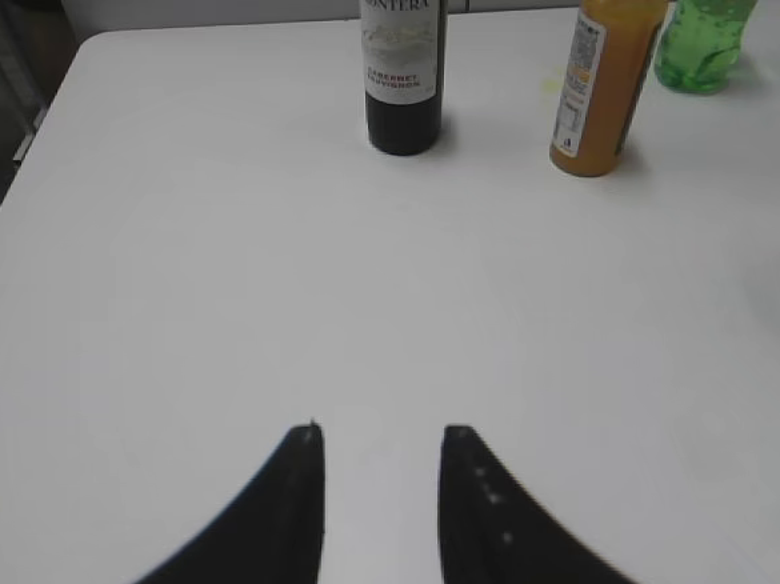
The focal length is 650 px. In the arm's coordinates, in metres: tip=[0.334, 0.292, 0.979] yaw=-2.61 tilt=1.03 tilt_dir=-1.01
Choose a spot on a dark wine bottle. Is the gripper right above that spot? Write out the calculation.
Dark wine bottle: at (402, 30)
Spot straight below the gripper: below the picture
Offset right in the picture: about 0.010 m
Offset up in the picture: about 0.361 m
Picture right, in the arm's axes = (cos(yaw), sin(yaw)) = (cos(-2.61), sin(-2.61)) = (-0.862, -0.507)
Picture up, in the arm's axes = (-sin(yaw), cos(yaw)) = (0.507, -0.862)
Move = offset right * picture right + offset up * picture up = 0.010 * (-0.862, -0.507) + 0.361 * (0.507, -0.862) = (0.174, -0.316) m
Goal = tip + move = (0.334, 0.292) + (0.174, -0.316) = (0.508, -0.024) m
Length of the move = sqrt(0.174^2 + (-0.316)^2) = 0.361 m
Lined up (within 0.02 m)? 0.361 >= 0.02, so no
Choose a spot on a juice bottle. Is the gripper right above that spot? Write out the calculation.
Juice bottle: at (615, 30)
Spot straight below the gripper: below the picture
Offset right in the picture: about 0.141 m
Offset up in the picture: about 0.337 m
Picture right, in the arm's axes = (cos(yaw), sin(yaw)) = (cos(-2.61), sin(-2.61)) = (-0.862, -0.507)
Picture up, in the arm's axes = (-sin(yaw), cos(yaw)) = (0.507, -0.862)
Move = offset right * picture right + offset up * picture up = 0.141 * (-0.862, -0.507) + 0.337 * (0.507, -0.862) = (0.049, -0.362) m
Goal = tip + move = (0.334, 0.292) + (0.049, -0.362) = (0.383, -0.070) m
Length of the move = sqrt(0.049^2 + (-0.362)^2) = 0.365 m
Lined up (within 0.02 m)? 0.365 >= 0.02, so no
